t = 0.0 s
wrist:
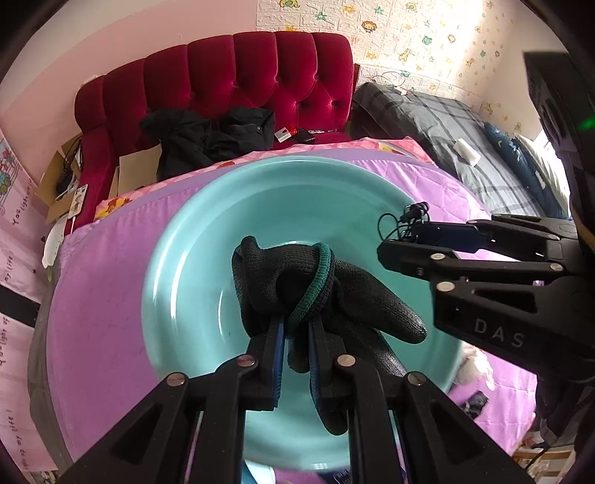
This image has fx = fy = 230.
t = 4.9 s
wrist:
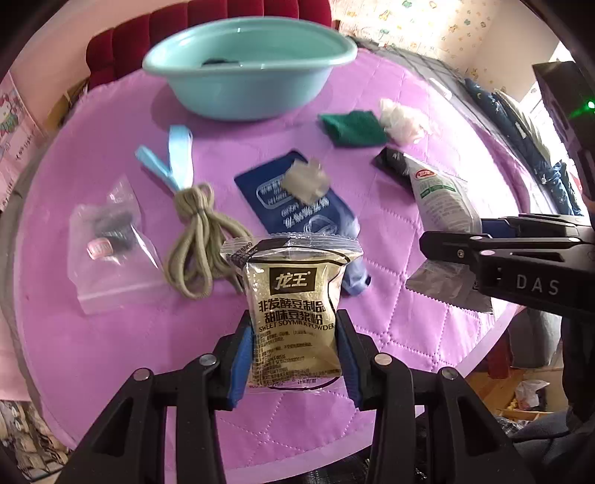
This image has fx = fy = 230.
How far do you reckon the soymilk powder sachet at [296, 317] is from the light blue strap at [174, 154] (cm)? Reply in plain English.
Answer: Straight line: 17.9 centimeters.
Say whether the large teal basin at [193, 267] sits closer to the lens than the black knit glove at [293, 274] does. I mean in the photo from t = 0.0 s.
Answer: No
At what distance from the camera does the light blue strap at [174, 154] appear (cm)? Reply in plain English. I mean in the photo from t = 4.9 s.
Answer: Its depth is about 17.5 centimeters.
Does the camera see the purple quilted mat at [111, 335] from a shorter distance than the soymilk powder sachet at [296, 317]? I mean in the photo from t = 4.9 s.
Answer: No
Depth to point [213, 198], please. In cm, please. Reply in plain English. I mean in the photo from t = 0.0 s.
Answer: Maybe 19.8 centimeters.
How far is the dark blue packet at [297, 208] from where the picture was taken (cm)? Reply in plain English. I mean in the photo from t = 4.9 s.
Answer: Approximately 20.2 centimeters.
